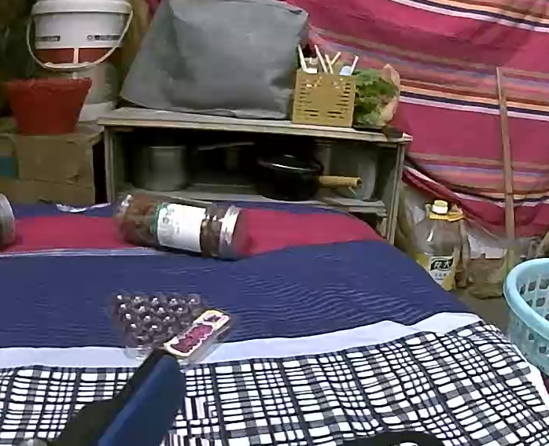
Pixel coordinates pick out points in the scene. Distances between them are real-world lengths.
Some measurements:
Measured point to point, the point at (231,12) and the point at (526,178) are 1.23 meters apart.
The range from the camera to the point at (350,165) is 1.25 meters.
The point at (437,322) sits 0.40 meters from the camera.
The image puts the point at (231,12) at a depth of 1.14 meters.
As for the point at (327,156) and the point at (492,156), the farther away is the point at (492,156).
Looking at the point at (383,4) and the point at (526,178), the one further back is the point at (526,178).
